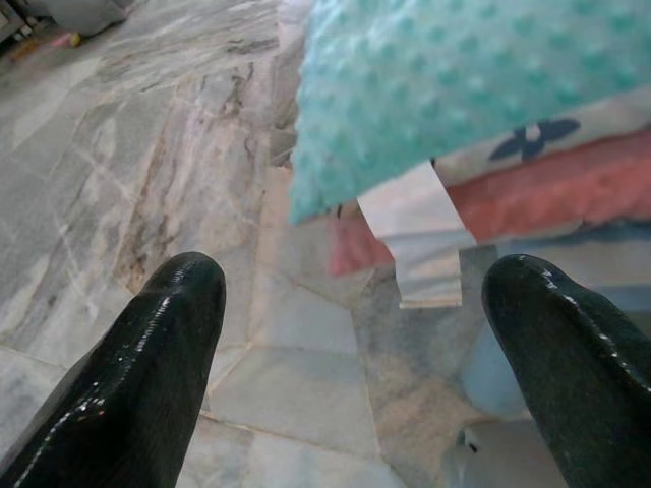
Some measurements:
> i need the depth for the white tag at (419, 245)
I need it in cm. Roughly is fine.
The depth is 25 cm.
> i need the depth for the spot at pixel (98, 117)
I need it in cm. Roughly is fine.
The depth is 125 cm.
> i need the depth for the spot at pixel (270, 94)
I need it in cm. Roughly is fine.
The depth is 109 cm.
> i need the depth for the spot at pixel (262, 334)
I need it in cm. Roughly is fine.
The depth is 69 cm.
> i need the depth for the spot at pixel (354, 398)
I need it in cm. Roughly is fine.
The depth is 59 cm.
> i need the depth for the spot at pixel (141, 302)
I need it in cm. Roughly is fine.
The depth is 7 cm.
